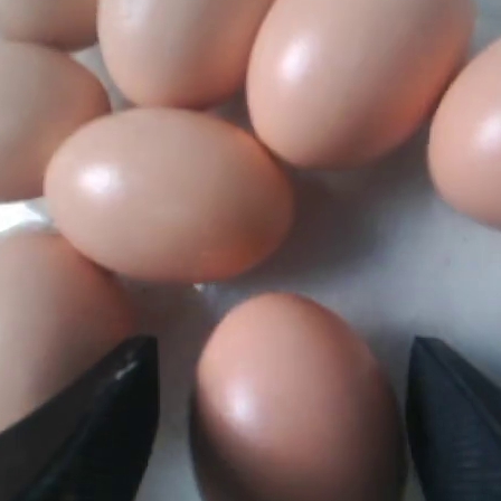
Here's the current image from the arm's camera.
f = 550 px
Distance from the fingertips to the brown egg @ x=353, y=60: 6.7 cm.
